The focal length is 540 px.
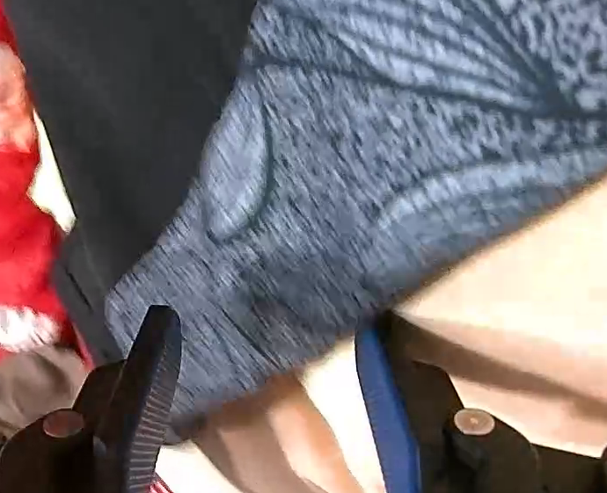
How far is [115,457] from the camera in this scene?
7.7 centimetres

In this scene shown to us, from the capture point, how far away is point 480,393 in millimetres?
107

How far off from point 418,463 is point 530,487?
18mm

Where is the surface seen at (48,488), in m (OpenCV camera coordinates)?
(-0.035, 0.036, 0.066)

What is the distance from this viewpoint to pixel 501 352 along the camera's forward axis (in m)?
0.098

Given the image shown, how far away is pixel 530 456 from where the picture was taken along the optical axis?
0.244 feet

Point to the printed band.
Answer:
[500, 7]

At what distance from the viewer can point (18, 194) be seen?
2.327 ft

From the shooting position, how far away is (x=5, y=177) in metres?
0.665

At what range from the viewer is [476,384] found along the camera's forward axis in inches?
4.21

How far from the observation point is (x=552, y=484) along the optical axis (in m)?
0.071

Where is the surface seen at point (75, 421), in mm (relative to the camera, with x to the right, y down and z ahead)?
(-38, 31, 83)
